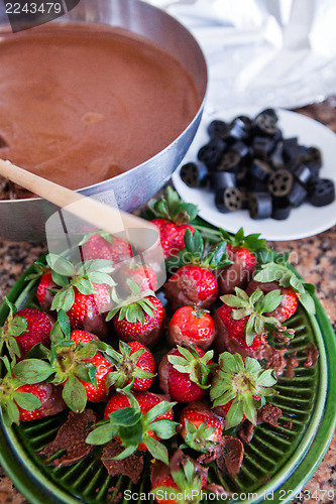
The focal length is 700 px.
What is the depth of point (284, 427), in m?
0.408
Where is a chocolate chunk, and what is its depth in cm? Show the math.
Pixel: (72, 438)
Edge pixels: (52, 465), (92, 410)
Span in pixels = √((92 − 52)² + (465 − 410)²) = 68 px
True span ≈ 3.8 cm
Depth = focal length × true span ÷ span in pixels = 700 × 3.8 ÷ 68 = 39.1 cm
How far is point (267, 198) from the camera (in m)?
0.558
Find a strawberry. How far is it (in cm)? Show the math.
Pixel: (71, 368)
Edge pixels: (21, 361), (106, 376)
Span in pixels = √((106 − 21)² + (376 − 361)²) = 86 px
True span ≈ 4.8 cm
Depth = focal length × true span ÷ span in pixels = 700 × 4.8 ÷ 86 = 39.1 cm
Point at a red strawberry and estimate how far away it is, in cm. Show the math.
Pixel: (136, 423)
Edge pixels: (97, 424), (176, 423)
Span in pixels = √((176 − 97)² + (424 − 423)²) = 79 px
True span ≈ 4.2 cm
Depth = focal length × true span ÷ span in pixels = 700 × 4.2 ÷ 79 = 37.2 cm
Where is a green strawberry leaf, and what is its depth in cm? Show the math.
Pixel: (32, 371)
Edge pixels: (13, 371), (53, 371)
Span in pixels = 53 − 13 = 40 px
True span ≈ 2.2 cm
Depth = focal length × true span ÷ span in pixels = 700 × 2.2 ÷ 40 = 38.5 cm
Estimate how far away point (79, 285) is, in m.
0.416
